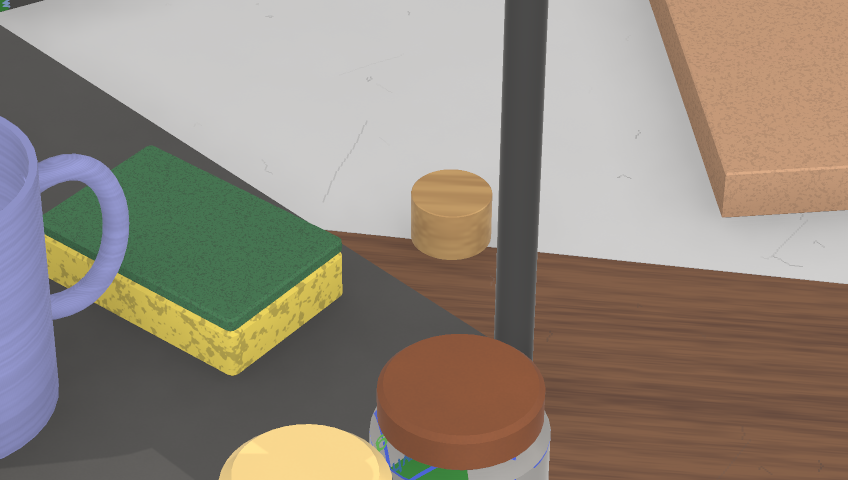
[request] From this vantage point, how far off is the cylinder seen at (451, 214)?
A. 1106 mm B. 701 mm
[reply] A
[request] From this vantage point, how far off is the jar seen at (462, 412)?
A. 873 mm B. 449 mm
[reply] A
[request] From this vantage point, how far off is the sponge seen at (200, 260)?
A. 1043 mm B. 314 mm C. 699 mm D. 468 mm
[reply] A
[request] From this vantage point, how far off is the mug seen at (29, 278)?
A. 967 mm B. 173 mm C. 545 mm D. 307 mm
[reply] A
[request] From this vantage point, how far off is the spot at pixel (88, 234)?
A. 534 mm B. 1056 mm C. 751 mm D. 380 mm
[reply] B
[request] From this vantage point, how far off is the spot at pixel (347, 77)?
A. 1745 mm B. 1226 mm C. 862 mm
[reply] B
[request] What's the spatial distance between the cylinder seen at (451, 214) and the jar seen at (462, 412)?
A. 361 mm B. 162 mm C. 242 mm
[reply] C
